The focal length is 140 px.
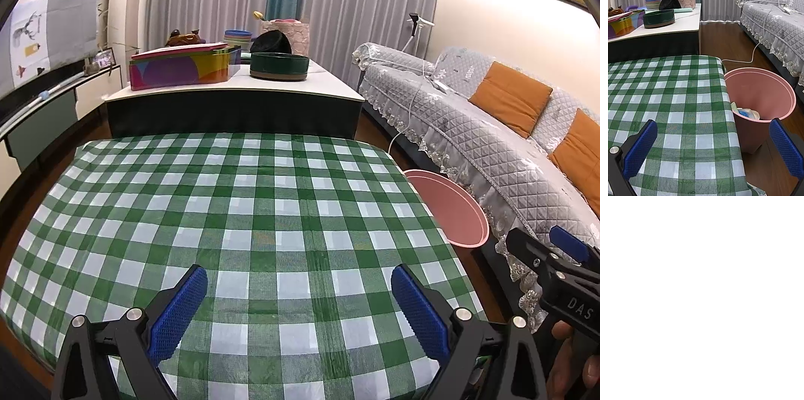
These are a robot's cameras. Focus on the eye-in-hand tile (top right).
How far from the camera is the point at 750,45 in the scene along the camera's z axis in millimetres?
1310

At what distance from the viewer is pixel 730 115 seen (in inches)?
11.31

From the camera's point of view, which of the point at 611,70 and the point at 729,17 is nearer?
the point at 611,70

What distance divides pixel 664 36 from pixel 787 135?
1.547 ft

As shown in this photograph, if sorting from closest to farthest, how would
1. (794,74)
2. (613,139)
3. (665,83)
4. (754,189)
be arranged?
(754,189), (613,139), (665,83), (794,74)

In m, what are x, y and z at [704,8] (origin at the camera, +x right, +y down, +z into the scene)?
(-0.048, -1.463, 1.932)

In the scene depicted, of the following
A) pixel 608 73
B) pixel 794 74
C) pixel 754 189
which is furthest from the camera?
pixel 794 74

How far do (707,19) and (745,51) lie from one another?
4.258 feet

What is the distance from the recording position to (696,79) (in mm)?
384

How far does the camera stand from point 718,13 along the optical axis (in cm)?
199.3

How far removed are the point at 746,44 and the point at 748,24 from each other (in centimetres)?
24.3

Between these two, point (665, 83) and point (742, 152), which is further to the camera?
point (742, 152)

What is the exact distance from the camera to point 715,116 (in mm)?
288

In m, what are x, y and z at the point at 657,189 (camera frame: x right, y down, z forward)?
(-0.079, 0.150, 0.177)

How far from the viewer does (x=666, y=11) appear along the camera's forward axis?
0.525 meters

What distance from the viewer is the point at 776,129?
9.7cm

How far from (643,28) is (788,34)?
2.539ft

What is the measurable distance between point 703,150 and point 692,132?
4.6cm

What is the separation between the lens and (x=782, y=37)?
0.705m

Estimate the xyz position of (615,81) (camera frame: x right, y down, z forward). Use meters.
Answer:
(-0.305, -0.046, 0.390)

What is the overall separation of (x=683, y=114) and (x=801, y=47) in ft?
2.140

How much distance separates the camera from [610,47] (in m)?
0.438

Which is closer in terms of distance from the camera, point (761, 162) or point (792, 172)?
point (792, 172)
